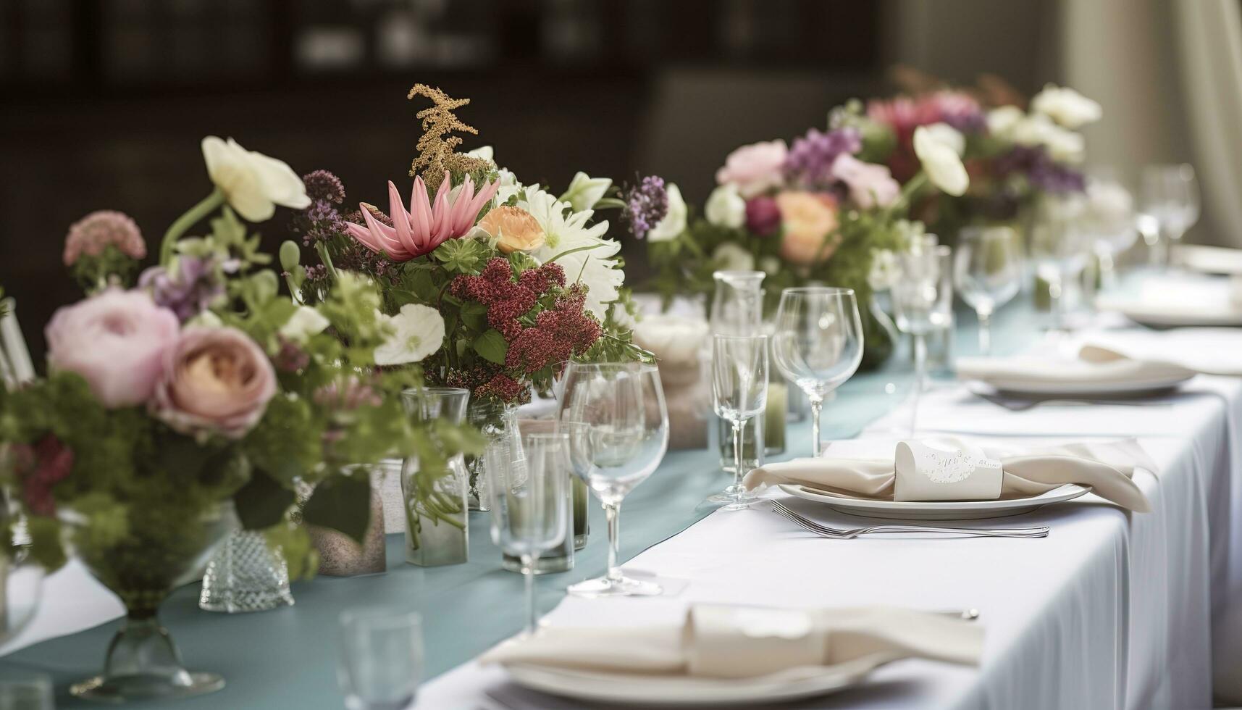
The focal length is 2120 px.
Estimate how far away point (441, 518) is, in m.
1.691
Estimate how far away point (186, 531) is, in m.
1.369
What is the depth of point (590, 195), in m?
1.935
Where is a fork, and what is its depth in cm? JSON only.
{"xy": [903, 527], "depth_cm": 175.9}
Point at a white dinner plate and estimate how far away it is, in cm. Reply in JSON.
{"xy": [936, 506], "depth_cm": 176.7}
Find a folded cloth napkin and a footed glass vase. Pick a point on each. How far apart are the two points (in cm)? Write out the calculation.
Folded cloth napkin: pixel (752, 642), depth ≈ 136.3 cm
Footed glass vase: pixel (142, 600), depth ≈ 140.8 cm
Gap across the image ≈ 40.3 cm
Depth gap = 140.8 - 136.3 = 4.5 cm
Distance = sqrt(gap across the image^2 + depth gap^2) = sqrt(40.3^2 + 4.5^2) = 40.6 cm
